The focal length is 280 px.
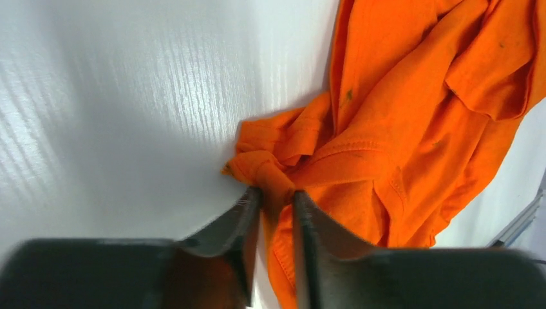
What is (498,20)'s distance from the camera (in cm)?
21.1

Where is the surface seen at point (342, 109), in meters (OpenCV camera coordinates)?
(0.035, -0.026, 0.150)

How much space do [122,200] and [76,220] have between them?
1.7cm

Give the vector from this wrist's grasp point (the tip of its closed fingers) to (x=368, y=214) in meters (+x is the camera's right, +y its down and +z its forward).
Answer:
(0.055, 0.016, 0.013)

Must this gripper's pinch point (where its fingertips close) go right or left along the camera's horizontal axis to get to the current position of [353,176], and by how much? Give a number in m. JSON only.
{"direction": "right", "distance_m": 0.039}

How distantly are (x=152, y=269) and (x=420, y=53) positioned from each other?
18.6cm

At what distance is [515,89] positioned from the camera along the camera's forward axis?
0.763 ft

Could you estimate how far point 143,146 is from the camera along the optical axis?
112 millimetres

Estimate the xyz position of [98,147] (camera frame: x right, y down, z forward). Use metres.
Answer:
(-0.067, -0.004, 0.103)

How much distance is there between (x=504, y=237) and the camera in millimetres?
518

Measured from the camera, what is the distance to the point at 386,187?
18.2cm

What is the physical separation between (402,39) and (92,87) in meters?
0.16

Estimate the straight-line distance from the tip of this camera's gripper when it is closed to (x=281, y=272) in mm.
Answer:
49

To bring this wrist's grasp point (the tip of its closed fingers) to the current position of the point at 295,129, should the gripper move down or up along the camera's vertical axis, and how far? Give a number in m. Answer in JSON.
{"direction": "up", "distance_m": 0.031}

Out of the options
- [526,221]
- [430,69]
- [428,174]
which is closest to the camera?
[430,69]

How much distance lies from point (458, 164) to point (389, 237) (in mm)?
98

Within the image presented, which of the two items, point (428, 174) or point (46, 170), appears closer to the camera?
point (46, 170)

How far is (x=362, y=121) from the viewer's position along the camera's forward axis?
0.475 ft

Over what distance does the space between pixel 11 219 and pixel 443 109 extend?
267 millimetres

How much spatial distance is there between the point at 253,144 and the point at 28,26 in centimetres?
8.9

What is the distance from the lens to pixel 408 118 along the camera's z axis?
16.8 cm

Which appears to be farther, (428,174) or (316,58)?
(428,174)

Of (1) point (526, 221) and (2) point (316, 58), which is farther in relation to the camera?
(1) point (526, 221)

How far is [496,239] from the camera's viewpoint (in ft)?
1.61

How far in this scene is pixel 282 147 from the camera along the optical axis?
140 mm

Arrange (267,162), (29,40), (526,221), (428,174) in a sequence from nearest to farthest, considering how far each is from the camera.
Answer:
(29,40), (267,162), (428,174), (526,221)

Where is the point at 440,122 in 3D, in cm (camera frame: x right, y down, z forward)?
(13.1, -2.8, 22.3)
